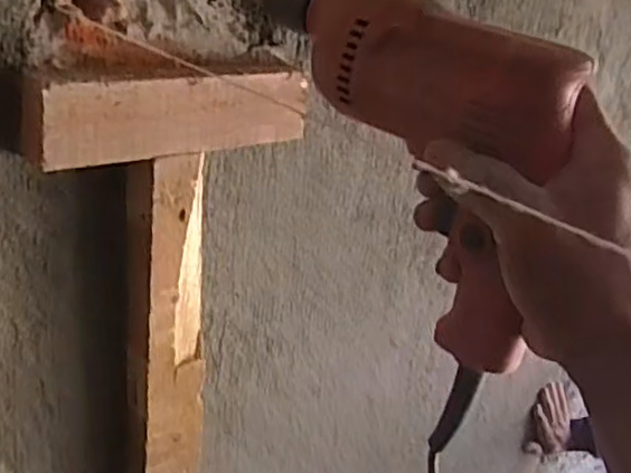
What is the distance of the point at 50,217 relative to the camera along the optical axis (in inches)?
20.03

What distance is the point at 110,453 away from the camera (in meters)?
0.633

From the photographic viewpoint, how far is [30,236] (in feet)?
1.654

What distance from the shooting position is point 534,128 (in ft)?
1.072

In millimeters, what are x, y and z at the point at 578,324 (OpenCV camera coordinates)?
(119, 40, 325)

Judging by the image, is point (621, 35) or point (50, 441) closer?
point (50, 441)

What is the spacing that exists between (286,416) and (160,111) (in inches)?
16.61

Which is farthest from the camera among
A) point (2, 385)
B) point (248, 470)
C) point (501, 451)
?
point (501, 451)

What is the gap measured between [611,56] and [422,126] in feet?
2.515

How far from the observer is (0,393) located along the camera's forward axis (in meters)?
0.538

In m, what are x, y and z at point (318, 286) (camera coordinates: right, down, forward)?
(0.003, 0.053, 0.747)

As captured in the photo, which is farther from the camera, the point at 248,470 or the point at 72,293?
the point at 248,470

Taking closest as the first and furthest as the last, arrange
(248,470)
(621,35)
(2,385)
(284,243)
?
(2,385) < (284,243) < (248,470) < (621,35)

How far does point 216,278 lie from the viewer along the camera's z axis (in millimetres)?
643

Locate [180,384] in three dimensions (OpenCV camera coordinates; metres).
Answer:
(-0.113, 0.124, 0.601)

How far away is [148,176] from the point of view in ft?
1.676

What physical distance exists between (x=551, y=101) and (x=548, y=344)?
0.370ft

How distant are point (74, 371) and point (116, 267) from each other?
0.308ft

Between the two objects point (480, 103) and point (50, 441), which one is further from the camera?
point (50, 441)

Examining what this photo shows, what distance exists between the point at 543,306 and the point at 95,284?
357 mm

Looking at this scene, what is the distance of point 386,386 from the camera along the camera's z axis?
91.7 centimetres

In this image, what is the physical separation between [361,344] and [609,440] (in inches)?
20.65

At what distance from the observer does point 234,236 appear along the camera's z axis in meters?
0.639
